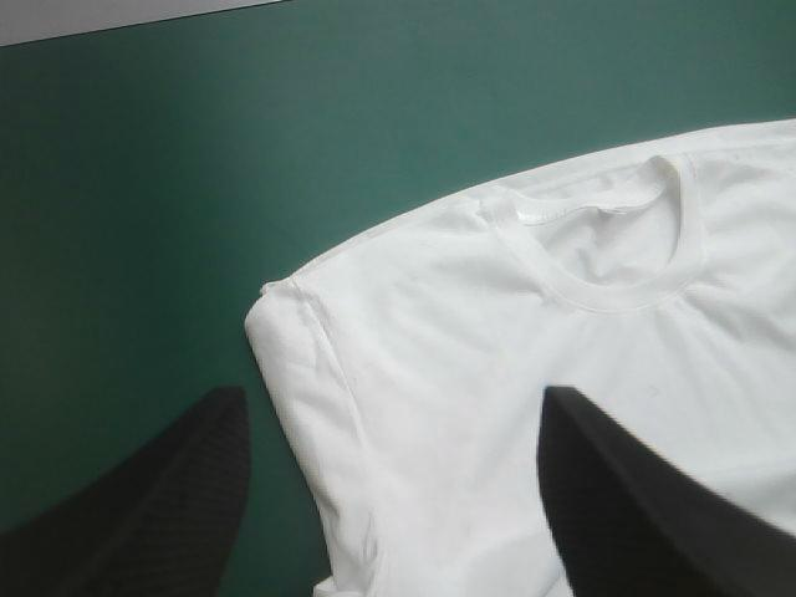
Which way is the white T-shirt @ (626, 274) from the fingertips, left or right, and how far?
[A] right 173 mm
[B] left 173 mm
A

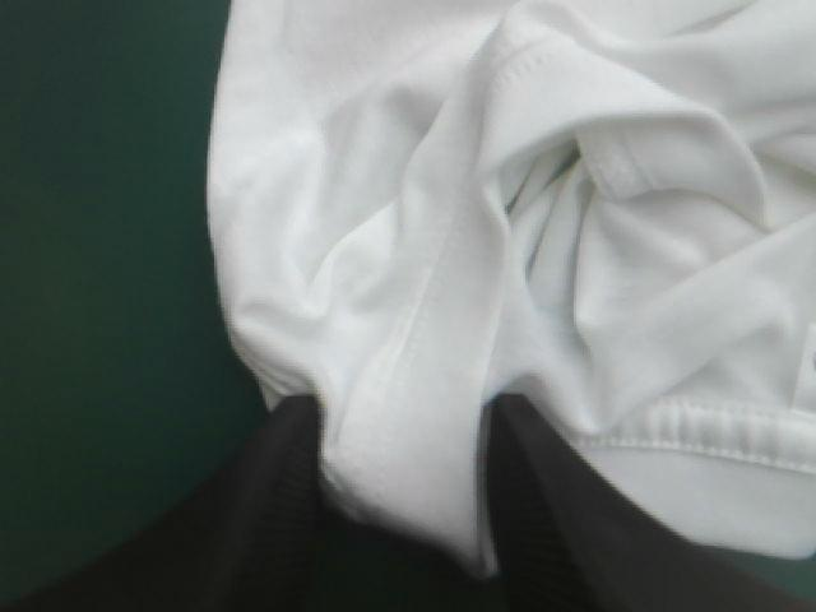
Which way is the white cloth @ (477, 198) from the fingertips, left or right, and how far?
Right 12 mm.

